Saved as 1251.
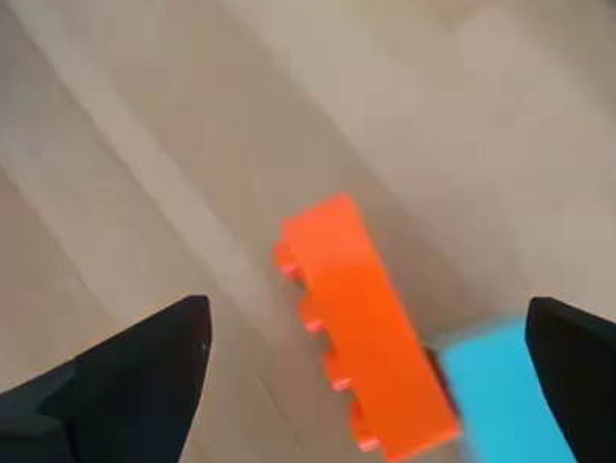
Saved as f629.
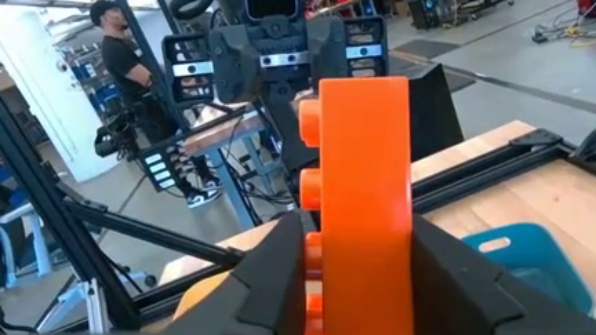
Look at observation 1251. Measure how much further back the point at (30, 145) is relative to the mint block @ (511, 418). about 50 millimeters
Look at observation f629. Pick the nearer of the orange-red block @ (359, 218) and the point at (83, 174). the orange-red block @ (359, 218)
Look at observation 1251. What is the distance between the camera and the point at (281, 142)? about 166 millimeters
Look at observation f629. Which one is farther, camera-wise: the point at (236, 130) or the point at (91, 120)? the point at (91, 120)
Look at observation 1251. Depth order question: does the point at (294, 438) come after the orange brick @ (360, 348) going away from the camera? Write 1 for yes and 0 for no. 1
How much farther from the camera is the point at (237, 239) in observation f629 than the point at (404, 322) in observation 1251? 722 millimeters
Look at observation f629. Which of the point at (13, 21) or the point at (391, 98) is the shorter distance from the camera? the point at (391, 98)
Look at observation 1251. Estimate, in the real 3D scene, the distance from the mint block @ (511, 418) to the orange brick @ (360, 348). about 39 millimeters
